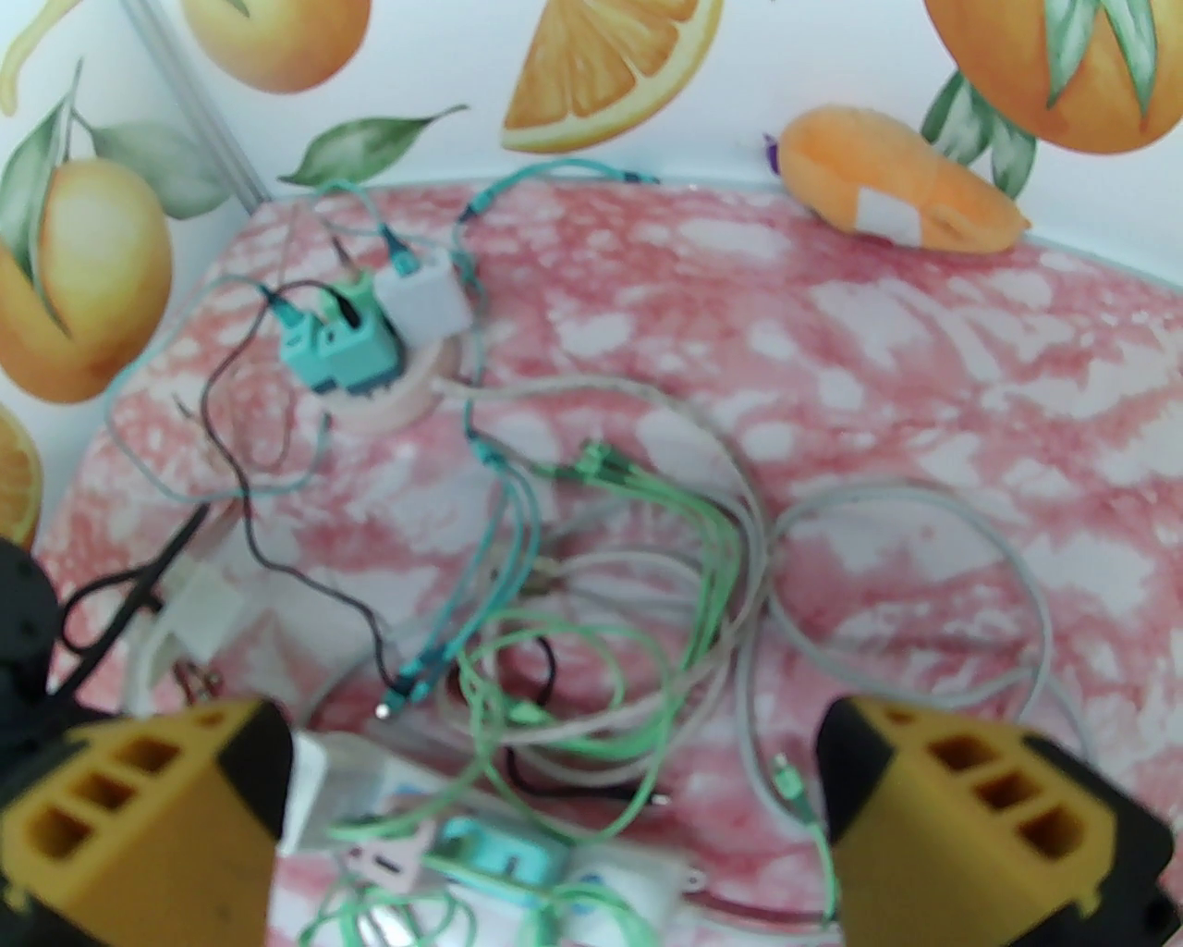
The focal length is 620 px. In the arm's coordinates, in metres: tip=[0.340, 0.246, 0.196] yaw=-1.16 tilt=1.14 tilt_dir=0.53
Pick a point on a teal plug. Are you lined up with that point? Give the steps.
Teal plug: pixel (499, 855)
Spot straight below the gripper: (664, 806)
Error right in the picture ~ -0.049 m
Error up in the picture ~ -0.021 m
Picture right, in the arm's axes = (cos(yaw), sin(yaw)) = (cos(-1.16), sin(-1.16)) = (0.399, -0.917)
Picture up, in the arm's axes = (-sin(yaw), cos(yaw)) = (0.917, 0.399)
Move = error right * picture right + error up * picture up = -0.049 * (0.399, -0.917) + (-0.021) * (0.917, 0.399) = (-0.039, 0.037) m
New position = tip + move = (0.340, 0.246) + (-0.039, 0.037) = (0.301, 0.283) m
Distance to move = sqrt((-0.039)**2 + 0.037**2) = 0.054 m
Lined up (within 0.02 m)? 0.054 >= 0.02, so no
